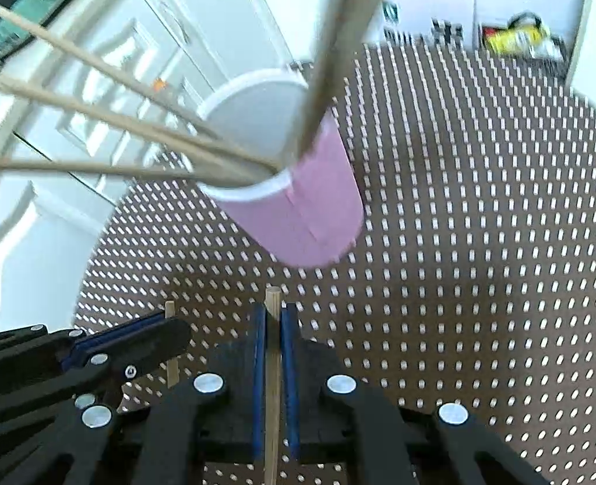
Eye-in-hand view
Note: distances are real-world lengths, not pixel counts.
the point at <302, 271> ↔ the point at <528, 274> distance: 15.7 centimeters.
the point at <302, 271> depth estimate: 25.2 centimeters.
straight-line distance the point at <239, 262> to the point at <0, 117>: 50.1 centimeters.
